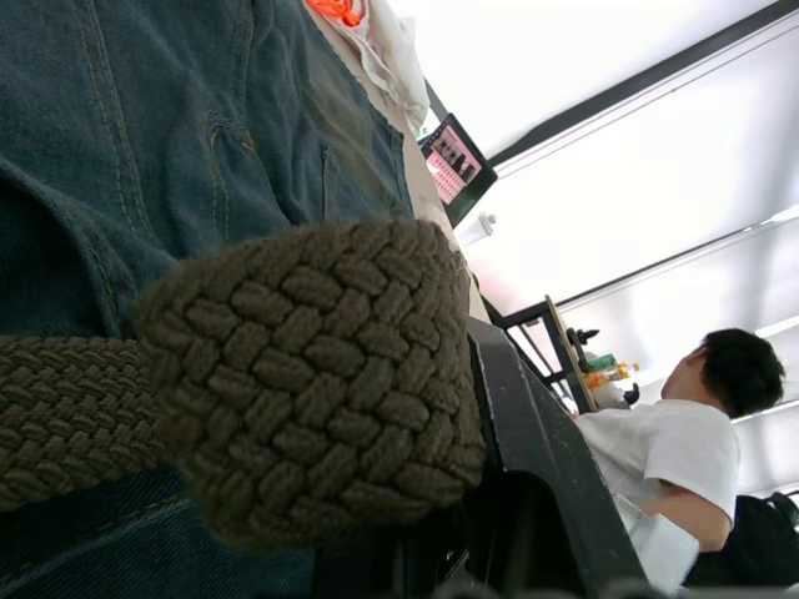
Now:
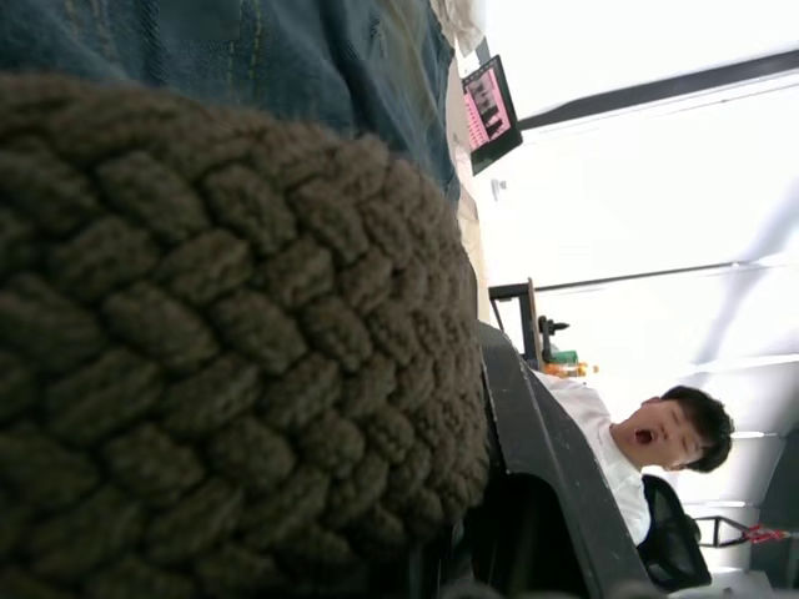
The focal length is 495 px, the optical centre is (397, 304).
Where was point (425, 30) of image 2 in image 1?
[371, 130]
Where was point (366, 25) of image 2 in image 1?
[317, 154]
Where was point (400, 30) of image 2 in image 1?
[347, 143]
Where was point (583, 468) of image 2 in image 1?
on the gripper
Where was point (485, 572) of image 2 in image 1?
on the gripper
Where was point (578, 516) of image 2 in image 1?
on the gripper
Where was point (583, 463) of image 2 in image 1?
on the gripper
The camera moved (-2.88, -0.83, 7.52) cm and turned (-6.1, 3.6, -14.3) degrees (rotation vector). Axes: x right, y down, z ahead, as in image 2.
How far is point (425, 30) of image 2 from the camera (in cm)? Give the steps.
Same point in image 1: (371, 130)
Lens distortion: small
Without the rotation = (371, 130) rotated by (6.1, -3.6, 14.3) degrees = (391, 63)
Shift in x = 391 - 425 = -34 px
Pixels from centre = 391 - 397 = -6 px
Depth = (focal length · move right - pixels from centre · move ahead) / shift = (495 · (-2.88) - (-6) · 7.52) / (-34) = (-1425.6 - (-45.12)) / (-34) = -1380.48 / (-34) = 40.6 cm
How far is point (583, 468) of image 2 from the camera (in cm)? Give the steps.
Same point in image 1: it moves with the camera, so can't triangulate
Depth by eye ≈ 6.3 cm
